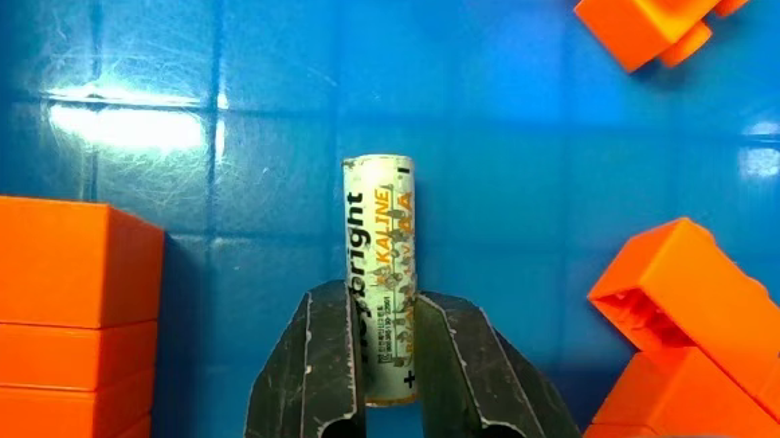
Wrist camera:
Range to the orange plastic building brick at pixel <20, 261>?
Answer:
The orange plastic building brick at pixel <20, 261> sits about 8.4 cm away.
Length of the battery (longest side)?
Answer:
Roughly 5.1 cm at its longest.
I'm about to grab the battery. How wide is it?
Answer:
Around 1.5 cm, I'd say.
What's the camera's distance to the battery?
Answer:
Approximately 10.5 cm.
